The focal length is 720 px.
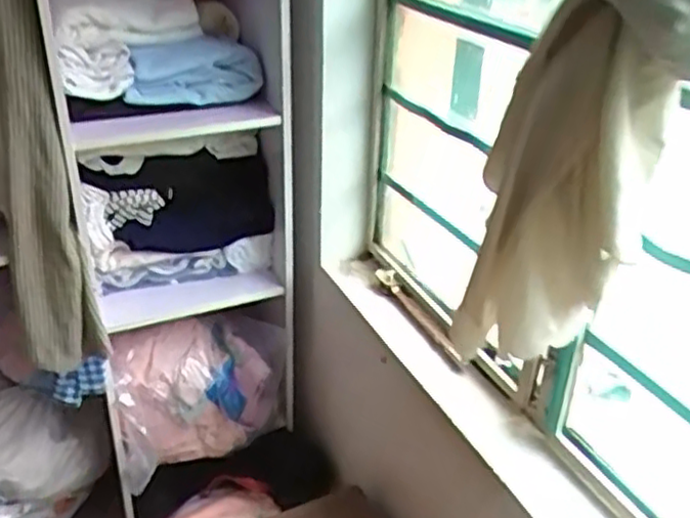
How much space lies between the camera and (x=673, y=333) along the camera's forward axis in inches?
31.76

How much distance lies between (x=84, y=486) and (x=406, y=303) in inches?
35.37

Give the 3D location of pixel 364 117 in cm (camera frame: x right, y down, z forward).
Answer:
(3.9, -27.5, 139.8)

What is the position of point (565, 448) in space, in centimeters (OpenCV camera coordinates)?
(30.5, 26.2, 99.4)

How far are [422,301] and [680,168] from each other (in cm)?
63.1

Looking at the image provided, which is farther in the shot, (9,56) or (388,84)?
(388,84)

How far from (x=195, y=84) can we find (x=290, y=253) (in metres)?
0.386

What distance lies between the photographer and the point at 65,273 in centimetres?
124.1

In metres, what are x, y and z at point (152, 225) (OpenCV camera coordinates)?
(-0.379, -0.065, 1.416)

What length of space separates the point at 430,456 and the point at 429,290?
0.952 feet

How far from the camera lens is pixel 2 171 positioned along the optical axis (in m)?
1.193

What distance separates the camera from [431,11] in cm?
113.6

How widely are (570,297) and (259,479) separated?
1069mm

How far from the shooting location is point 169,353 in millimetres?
1514

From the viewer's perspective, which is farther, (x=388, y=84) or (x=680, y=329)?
(x=388, y=84)

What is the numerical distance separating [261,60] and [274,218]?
1.038ft

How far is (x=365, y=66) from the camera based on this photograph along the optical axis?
4.363 ft

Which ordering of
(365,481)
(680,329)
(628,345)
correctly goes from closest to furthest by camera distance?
(680,329)
(628,345)
(365,481)

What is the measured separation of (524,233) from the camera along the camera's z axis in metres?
0.685

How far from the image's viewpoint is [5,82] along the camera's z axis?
1.125 m

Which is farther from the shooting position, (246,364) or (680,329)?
(246,364)

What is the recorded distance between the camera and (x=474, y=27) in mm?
1032

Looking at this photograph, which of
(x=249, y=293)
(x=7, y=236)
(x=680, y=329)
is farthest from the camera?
(x=249, y=293)
